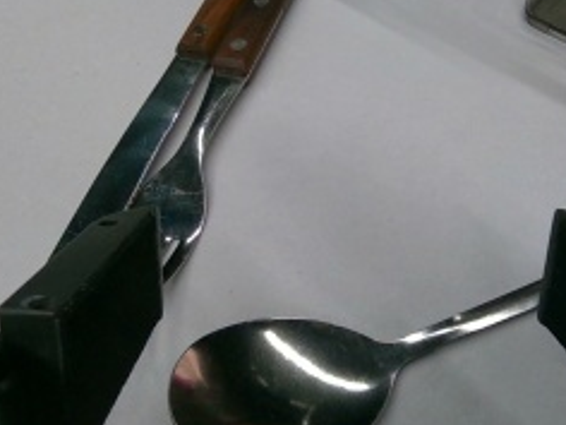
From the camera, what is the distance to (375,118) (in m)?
0.171

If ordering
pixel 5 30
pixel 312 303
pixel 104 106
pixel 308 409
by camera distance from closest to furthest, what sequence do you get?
pixel 308 409
pixel 312 303
pixel 104 106
pixel 5 30

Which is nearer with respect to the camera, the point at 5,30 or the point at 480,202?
the point at 480,202

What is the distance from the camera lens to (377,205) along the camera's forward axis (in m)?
0.151

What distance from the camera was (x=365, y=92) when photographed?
0.585ft

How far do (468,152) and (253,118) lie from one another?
0.232 feet

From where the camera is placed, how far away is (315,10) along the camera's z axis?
8.17 inches

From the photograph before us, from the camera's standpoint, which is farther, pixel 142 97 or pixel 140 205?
pixel 142 97

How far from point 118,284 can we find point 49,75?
0.489 feet

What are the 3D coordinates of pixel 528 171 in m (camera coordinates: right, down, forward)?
(0.073, -0.012, 0.153)

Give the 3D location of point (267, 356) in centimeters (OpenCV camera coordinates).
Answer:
(-0.3, 3.1, 11.5)

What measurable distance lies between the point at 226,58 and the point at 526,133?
102mm

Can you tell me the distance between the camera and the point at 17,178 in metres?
0.169

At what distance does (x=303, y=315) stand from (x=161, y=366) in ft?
0.121

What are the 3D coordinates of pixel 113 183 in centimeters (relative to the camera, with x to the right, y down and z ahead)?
(-5.1, -0.9, 15.9)

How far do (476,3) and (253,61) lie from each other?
9.4 cm

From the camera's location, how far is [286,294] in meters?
0.137

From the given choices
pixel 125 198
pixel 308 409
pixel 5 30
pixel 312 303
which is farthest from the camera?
pixel 5 30

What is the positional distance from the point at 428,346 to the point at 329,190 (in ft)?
0.176

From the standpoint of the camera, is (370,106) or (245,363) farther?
(370,106)

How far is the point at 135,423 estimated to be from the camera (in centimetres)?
12.2

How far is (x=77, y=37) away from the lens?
0.211 m

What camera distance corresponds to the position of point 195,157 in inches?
6.34
